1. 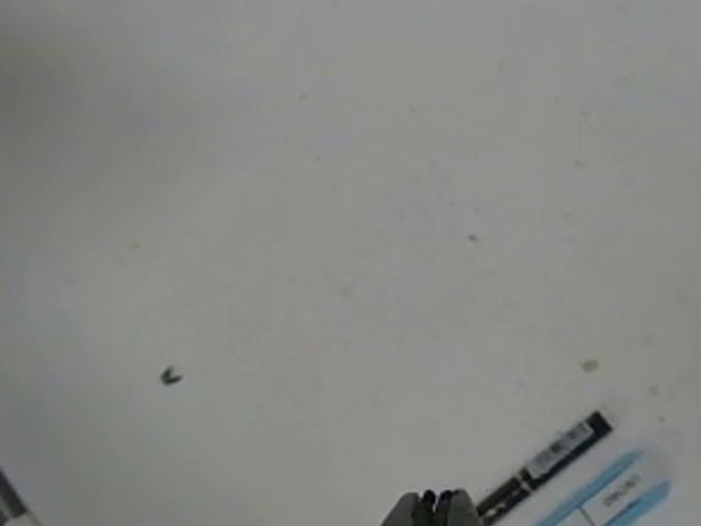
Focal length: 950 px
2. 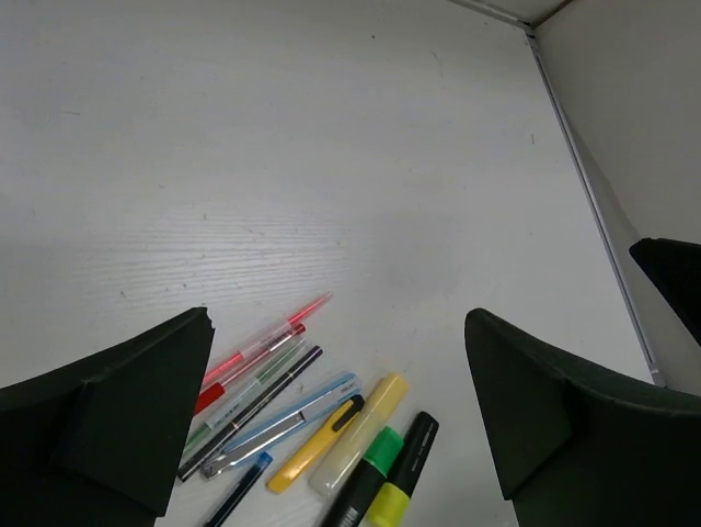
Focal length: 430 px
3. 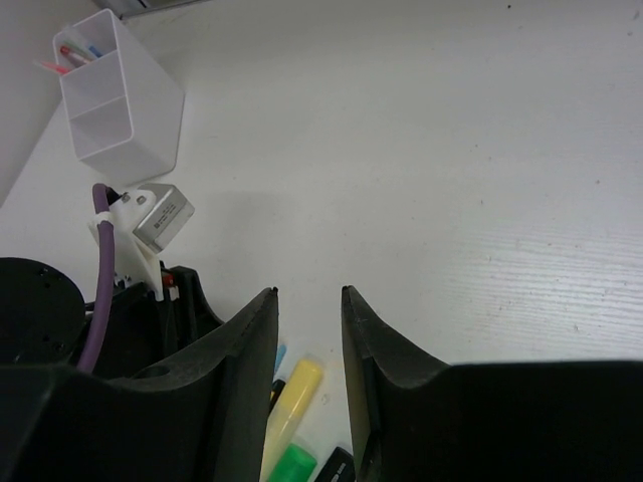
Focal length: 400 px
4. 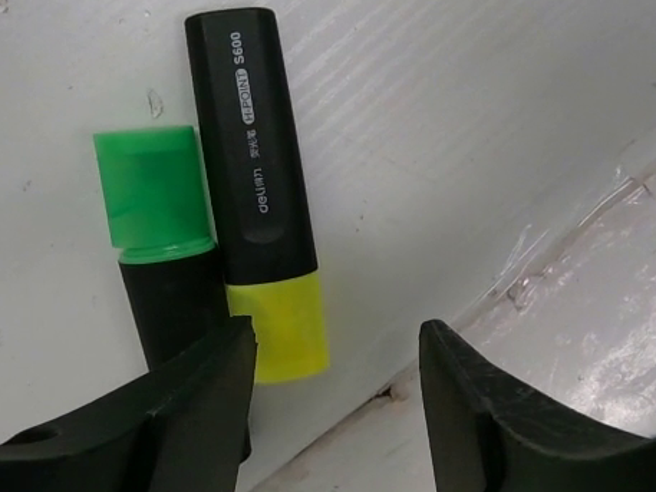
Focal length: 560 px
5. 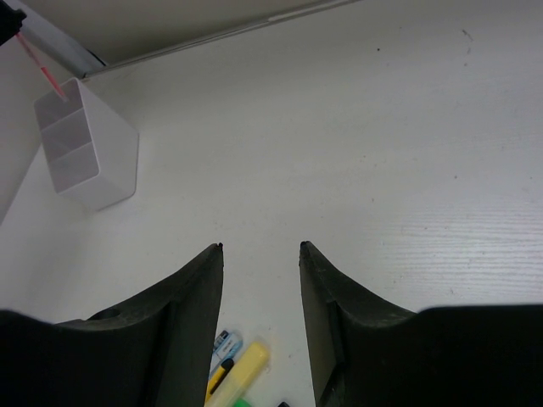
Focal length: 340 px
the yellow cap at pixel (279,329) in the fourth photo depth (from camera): 165mm
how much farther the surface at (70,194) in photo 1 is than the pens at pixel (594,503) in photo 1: 168mm
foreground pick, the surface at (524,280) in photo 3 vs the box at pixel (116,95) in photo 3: the surface at (524,280) in photo 3
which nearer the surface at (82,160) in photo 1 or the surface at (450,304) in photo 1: the surface at (450,304) in photo 1
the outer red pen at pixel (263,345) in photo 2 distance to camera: 351mm
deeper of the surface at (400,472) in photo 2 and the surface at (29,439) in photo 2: the surface at (400,472) in photo 2
